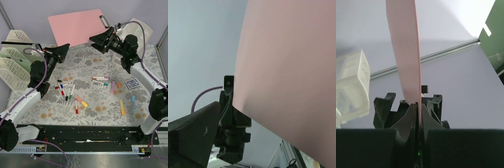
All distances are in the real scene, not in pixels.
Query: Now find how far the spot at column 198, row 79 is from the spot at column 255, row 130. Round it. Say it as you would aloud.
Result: Forty-two centimetres.
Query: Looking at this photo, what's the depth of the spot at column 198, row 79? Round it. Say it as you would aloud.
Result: Seventy-seven centimetres.
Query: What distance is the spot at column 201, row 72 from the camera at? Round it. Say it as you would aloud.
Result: Seventy-six centimetres.
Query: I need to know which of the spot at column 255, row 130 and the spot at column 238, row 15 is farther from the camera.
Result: The spot at column 255, row 130.
